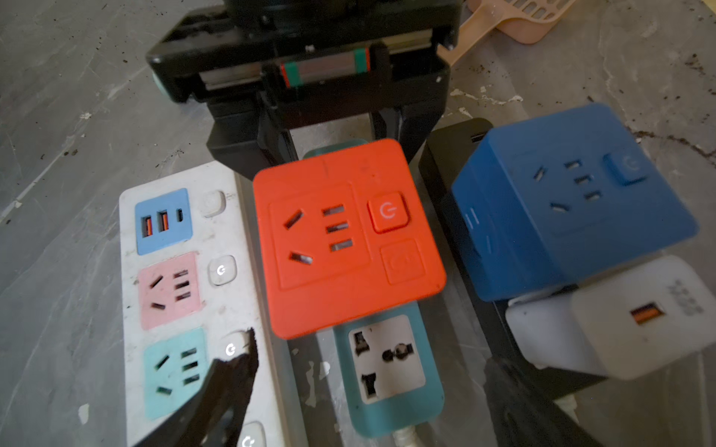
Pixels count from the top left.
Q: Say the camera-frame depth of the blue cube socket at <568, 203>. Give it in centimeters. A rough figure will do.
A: 9 cm
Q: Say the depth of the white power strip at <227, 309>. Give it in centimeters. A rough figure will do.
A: 14 cm
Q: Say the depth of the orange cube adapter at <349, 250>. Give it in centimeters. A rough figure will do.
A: 9 cm
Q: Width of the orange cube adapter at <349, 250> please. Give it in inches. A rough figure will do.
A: 2 in
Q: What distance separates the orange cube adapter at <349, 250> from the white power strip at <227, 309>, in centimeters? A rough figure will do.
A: 10 cm
